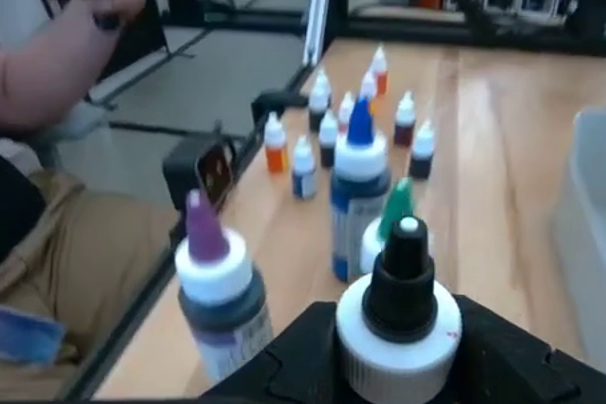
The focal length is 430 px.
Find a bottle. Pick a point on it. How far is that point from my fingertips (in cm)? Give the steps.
Where the fingertips would meet: pixel (393, 311), depth ≈ 10.9 cm
Bottle: pixel (223, 290), depth ≈ 16.0 cm
Forward = object depth − fingertip depth = 16.0 − 10.9 = 5.1 cm
Right of the fingertips ≈ -5.8 cm
Down from the fingertips ≈ 0.1 cm
Distance = √(forward² + right² + down²) = √(5.1² + (-5.8)² + 0.1²) = 7.7 cm
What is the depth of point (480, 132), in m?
0.432
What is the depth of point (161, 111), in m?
2.250
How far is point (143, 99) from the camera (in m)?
2.360
